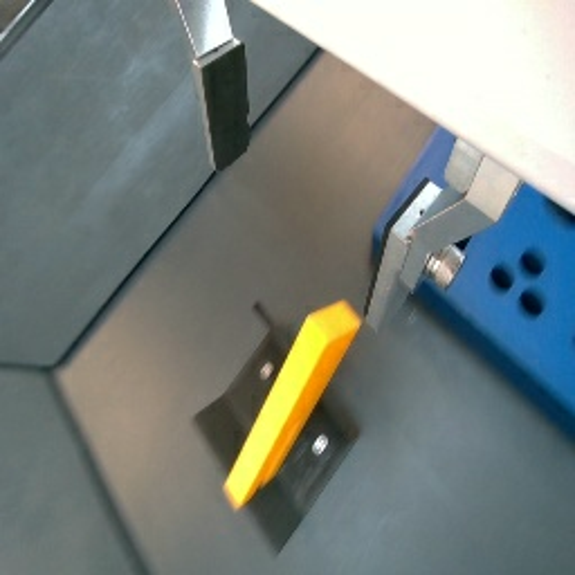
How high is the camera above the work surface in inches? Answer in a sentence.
The camera is at 14.3 inches.
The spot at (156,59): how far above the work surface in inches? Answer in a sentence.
Its height is 3.3 inches.
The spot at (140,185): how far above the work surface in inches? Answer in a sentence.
Its height is 1.6 inches.
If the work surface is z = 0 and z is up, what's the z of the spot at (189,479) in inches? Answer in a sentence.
Its height is 0.0 inches.
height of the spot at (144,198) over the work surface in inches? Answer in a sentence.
It's 1.3 inches up.
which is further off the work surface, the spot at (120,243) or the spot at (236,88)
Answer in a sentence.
The spot at (236,88) is higher.
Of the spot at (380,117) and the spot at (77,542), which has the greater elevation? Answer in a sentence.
It's the spot at (77,542).
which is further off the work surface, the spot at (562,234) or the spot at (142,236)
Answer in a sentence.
It's the spot at (562,234).
